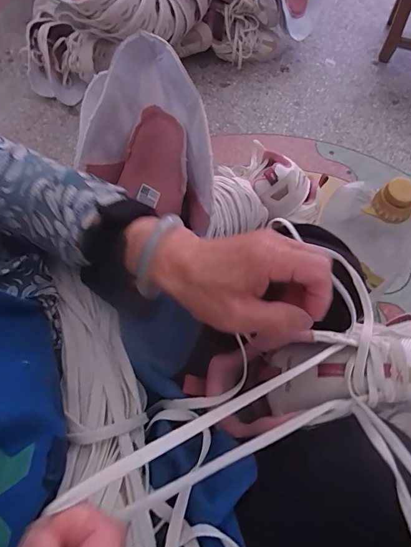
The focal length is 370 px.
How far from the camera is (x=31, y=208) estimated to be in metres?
0.289

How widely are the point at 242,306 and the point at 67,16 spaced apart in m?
0.939

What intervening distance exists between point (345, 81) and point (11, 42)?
40.91 inches

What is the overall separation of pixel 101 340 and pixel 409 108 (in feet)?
3.374

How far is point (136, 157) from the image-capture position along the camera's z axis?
0.413 metres

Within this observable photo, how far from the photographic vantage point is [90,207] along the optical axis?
28.4 cm

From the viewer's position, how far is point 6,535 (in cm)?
25.1

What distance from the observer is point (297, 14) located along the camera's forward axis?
3.194 feet

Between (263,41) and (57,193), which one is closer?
(57,193)

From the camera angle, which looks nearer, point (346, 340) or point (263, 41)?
point (346, 340)

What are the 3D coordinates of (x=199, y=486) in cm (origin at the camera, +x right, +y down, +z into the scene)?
(-0.2, 14.4, 28.4)

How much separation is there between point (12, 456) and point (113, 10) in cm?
86.0

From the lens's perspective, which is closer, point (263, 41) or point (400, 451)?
point (400, 451)

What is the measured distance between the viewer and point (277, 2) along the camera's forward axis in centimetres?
93.7

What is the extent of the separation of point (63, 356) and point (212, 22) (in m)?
1.041

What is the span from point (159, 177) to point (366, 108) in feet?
2.701

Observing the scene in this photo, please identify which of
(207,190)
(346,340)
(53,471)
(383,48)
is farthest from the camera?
(383,48)

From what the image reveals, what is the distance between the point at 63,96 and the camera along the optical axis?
1015 millimetres

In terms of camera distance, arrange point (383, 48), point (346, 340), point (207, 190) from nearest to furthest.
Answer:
point (346, 340), point (207, 190), point (383, 48)

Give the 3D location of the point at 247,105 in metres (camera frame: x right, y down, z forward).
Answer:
(0.115, -0.469, 0.970)

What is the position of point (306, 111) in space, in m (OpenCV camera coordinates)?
(0.280, -0.454, 0.956)

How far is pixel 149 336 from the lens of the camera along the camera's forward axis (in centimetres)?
35.4

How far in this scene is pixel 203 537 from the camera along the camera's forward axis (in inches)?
10.90
